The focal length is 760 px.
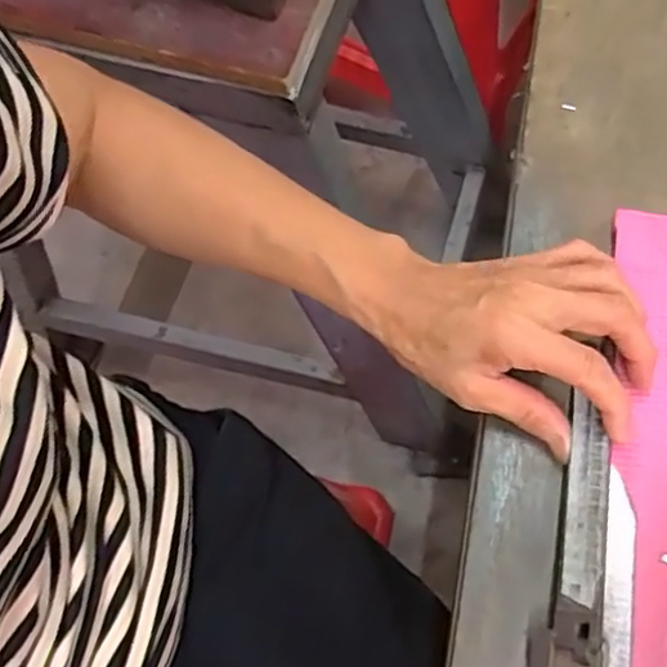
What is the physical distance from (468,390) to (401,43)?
0.561m

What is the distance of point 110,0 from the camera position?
56.1 cm

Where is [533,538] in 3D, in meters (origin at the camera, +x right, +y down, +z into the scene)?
(0.099, 0.099, 0.360)

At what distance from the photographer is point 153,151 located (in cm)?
40.7

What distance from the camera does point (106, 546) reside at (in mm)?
437

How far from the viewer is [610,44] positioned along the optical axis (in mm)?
457

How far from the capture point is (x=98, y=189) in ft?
1.394

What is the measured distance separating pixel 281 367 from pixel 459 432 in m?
0.262

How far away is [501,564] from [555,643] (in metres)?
0.046

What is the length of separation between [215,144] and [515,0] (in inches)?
47.49

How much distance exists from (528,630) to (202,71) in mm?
417

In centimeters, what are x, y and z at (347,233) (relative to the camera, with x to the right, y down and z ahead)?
(1.0, -5.3, 39.8)

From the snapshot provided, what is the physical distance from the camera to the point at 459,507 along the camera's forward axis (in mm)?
1045

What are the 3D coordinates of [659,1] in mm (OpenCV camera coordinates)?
(218, -221, 463)

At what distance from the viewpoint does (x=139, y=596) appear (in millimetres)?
445

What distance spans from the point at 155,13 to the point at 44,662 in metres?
0.414

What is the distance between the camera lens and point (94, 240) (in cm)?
127.9

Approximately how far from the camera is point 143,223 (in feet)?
1.402
